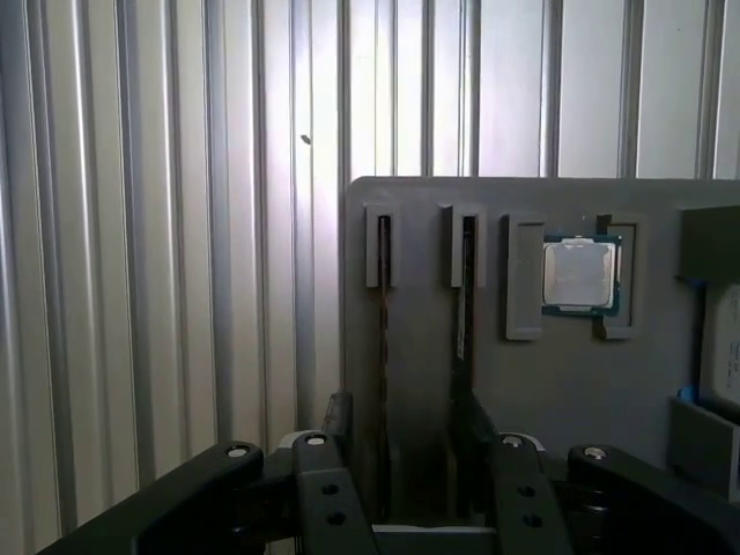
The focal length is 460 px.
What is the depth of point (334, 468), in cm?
9.7
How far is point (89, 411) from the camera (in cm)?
22.2
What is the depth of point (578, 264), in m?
0.208
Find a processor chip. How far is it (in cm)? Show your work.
Pixel: (579, 265)
Edges: (580, 315), (582, 237)
Span in pixels = sqrt((582 - 580)**2 + (315 - 237)**2) = 78 px
True span ~ 3.6 cm
Depth = focal length * true span / span in pixels = 460 * 3.6 / 78 = 21.2 cm
